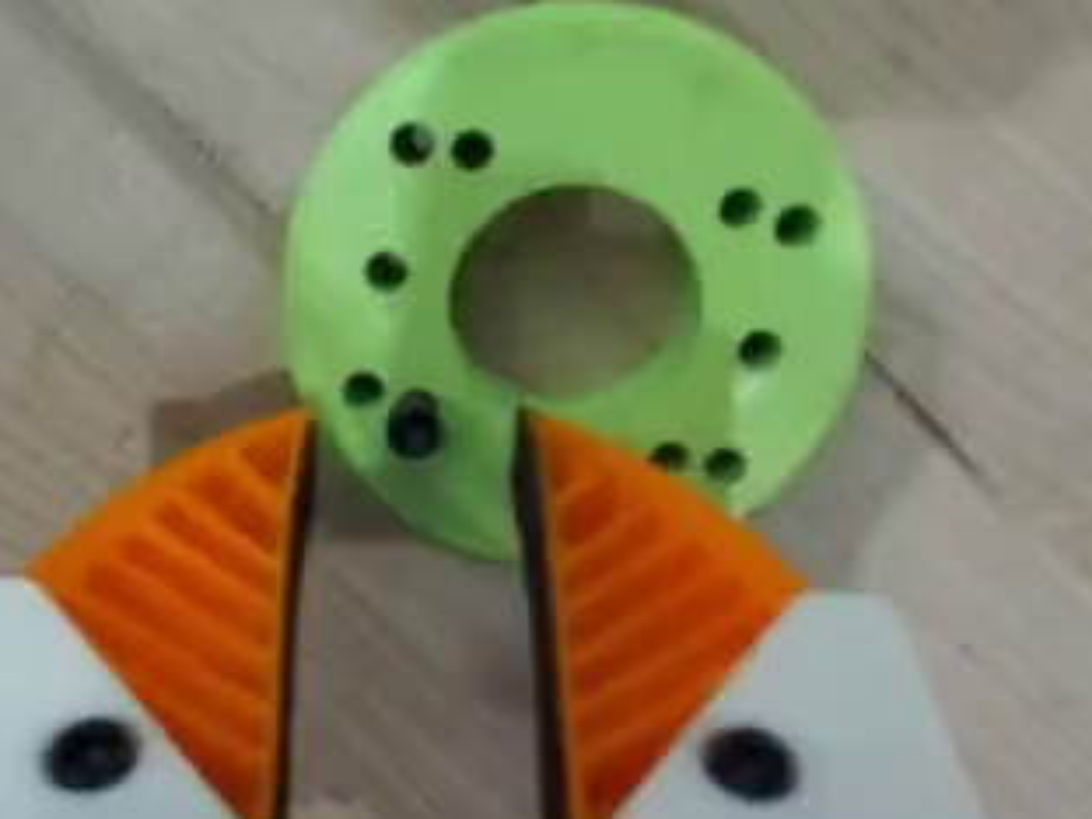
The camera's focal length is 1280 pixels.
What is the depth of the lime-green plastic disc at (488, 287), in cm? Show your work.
Actual size: about 9.5 cm
Opposite edges: (284, 326), (861, 216)
Size in pixels = sqrt((861 - 284)^2 + (326 - 216)^2) = 587 px
Distance from the camera = focal length * actual size / size in pixels = 1280 * 9.5 / 587 = 20.7 cm
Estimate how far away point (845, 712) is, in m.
0.125
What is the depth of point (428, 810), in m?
0.243
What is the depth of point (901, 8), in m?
0.202
